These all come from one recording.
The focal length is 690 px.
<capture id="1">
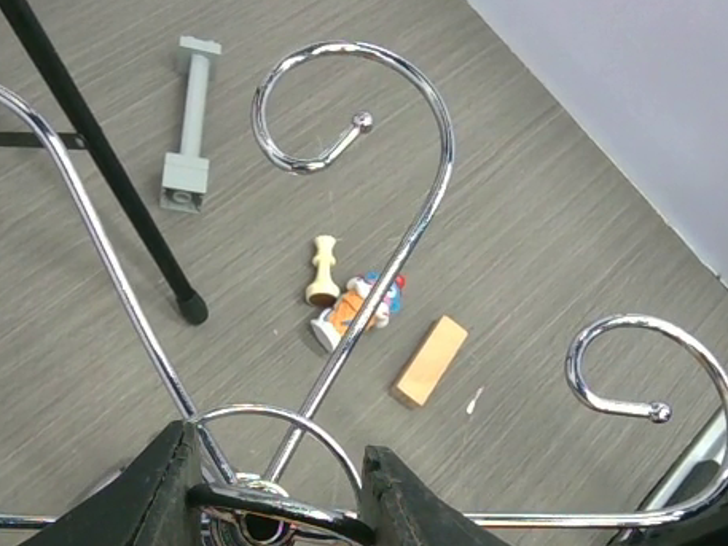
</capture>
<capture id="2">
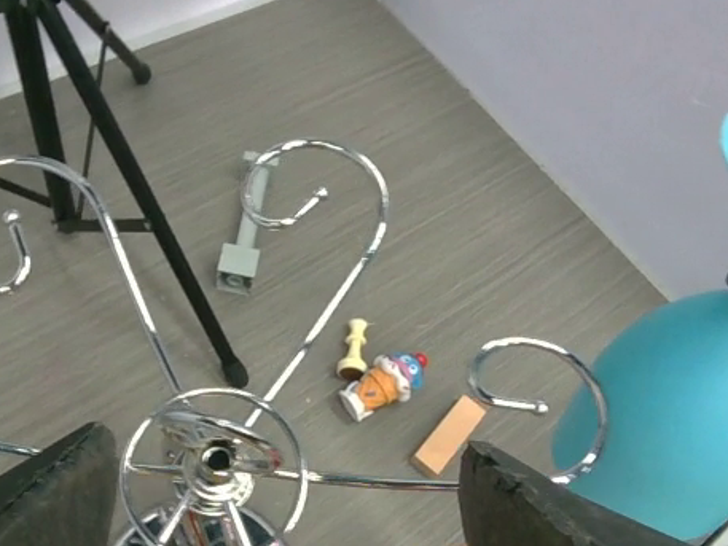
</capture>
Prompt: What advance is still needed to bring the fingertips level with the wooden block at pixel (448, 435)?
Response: about 241 millimetres

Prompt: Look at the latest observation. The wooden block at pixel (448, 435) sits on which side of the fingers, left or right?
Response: right

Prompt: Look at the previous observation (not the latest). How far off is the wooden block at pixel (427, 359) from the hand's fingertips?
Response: about 389 millimetres

